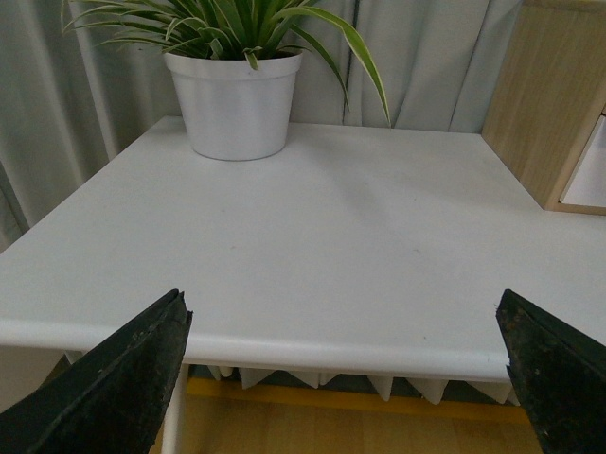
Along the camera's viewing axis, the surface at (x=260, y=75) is 44.9 centimeters out.
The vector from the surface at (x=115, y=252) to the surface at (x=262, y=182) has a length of 19.8 centimeters.
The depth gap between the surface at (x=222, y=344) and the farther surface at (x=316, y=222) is 13.6 centimeters.
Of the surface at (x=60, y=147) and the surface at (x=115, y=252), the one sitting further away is the surface at (x=60, y=147).
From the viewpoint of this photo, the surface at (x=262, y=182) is 48.4 centimeters away.
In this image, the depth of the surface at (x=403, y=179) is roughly 50.4 centimeters.
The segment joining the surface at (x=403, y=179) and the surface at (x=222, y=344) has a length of 33.7 centimeters.
